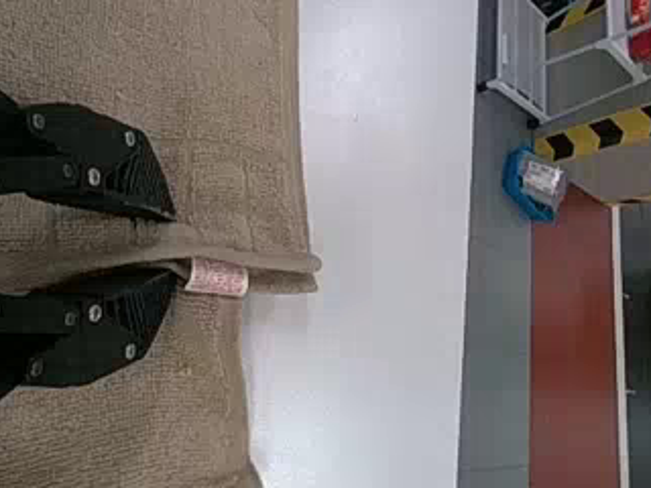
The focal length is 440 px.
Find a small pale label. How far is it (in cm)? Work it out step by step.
Location: (218, 279)
Edges: (191, 274), (248, 281)
Size in the image = sqrt((248 - 191)**2 + (281 - 274)**2) = 57 px
Actual size ~ 2.8 cm
Distance from the camera = focal length * actual size / size in the image = 440 * 2.8 / 57 = 21.6 cm
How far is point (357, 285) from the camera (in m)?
0.276
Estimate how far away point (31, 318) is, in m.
0.125
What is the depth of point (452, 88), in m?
0.357
